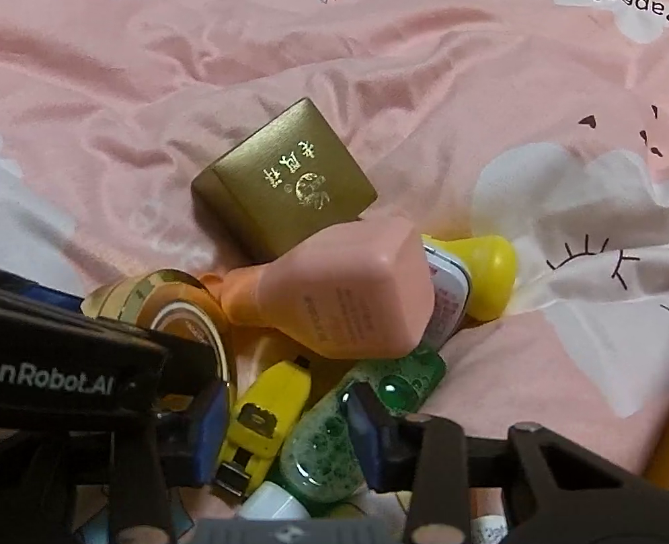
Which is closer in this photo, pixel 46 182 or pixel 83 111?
pixel 46 182

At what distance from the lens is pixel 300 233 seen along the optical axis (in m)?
0.213

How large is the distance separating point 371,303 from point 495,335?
0.214 feet

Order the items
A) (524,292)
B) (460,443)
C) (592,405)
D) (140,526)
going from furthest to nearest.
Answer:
1. (524,292)
2. (592,405)
3. (460,443)
4. (140,526)

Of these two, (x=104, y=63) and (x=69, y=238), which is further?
(x=104, y=63)

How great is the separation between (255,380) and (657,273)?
20.8 centimetres

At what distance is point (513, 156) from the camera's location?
240 mm

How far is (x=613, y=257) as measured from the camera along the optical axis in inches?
9.02

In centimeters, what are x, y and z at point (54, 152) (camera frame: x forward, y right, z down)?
(21.8, -13.8, -6.0)

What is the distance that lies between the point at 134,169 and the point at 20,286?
4.00 inches

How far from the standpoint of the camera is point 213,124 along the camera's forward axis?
24.5 centimetres

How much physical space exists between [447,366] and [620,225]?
4.98 inches

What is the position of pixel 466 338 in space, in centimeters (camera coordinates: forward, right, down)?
(20.8, 5.6, 2.8)

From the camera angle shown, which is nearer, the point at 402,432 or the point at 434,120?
the point at 402,432

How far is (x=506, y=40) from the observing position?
0.970 ft

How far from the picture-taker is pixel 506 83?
266 millimetres

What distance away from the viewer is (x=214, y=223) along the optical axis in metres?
0.228

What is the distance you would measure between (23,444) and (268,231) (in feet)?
0.474

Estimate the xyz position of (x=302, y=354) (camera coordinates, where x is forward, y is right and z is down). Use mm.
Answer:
(197, -13, 33)

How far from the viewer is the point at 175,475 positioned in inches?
3.65

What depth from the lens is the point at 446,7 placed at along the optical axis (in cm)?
34.1

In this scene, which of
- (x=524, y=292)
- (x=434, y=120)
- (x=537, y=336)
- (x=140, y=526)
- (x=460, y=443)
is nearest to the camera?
(x=140, y=526)

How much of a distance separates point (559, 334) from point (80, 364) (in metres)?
0.184
